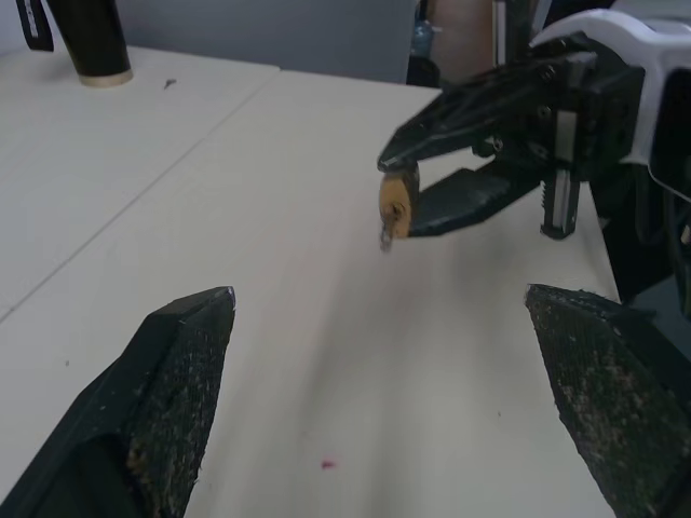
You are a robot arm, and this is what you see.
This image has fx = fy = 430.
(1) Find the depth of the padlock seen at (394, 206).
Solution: About 13.8 cm.
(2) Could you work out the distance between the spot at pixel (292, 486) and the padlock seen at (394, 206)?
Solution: ~13.9 cm
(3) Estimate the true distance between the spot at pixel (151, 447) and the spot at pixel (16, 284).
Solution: I'd say 28.4 cm.
